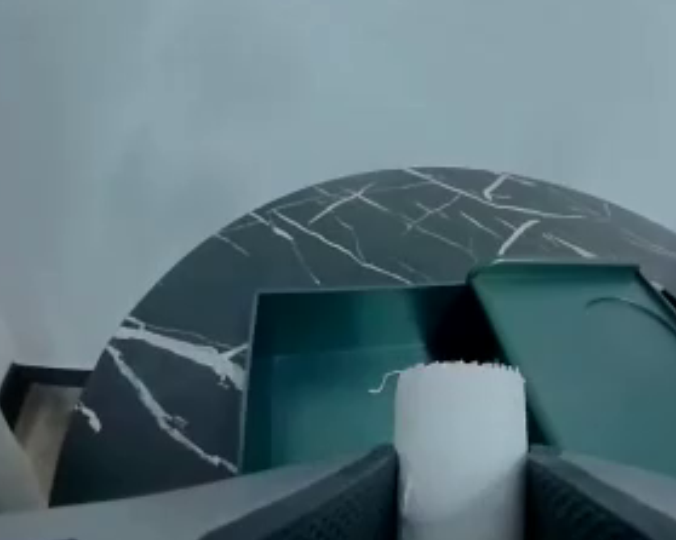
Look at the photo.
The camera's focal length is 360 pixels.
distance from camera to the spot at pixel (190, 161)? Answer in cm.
61.9
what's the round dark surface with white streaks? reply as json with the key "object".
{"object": "round marble-patterned table"}
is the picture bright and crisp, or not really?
not really, it's a bit dim and soft with a cool bluish tint.
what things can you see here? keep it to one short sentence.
a white cylinder held between gripper fingers, an open green box and its lid, a dark marbled round table, and a pale floor or wall behind.
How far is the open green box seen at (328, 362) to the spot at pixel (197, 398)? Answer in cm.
8.2
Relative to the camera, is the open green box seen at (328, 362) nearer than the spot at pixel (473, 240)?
Yes.
